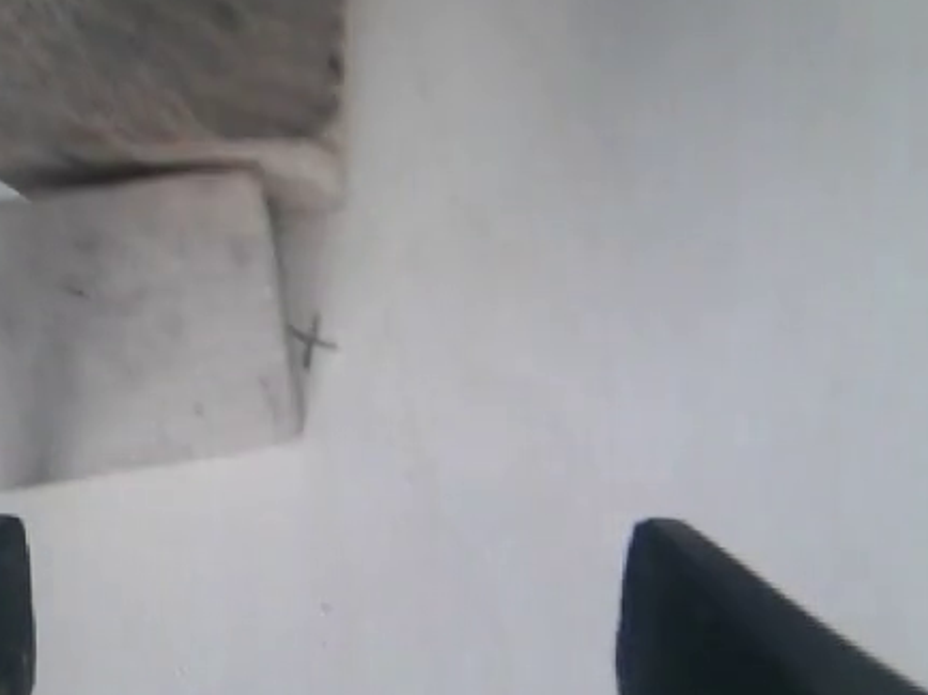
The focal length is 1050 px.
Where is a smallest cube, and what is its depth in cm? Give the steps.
Pixel: (129, 332)
Opposite edges: (113, 187), (151, 465)
Size in pixels = √((151 − 113)² + (465 − 187)²) = 281 px
True size ≈ 3.6 cm
Depth = focal length × true size ÷ size in pixels = 1050 × 3.6 ÷ 281 = 13.5 cm
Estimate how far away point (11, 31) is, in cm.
12.8
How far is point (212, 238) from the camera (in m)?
0.136
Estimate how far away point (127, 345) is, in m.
0.134
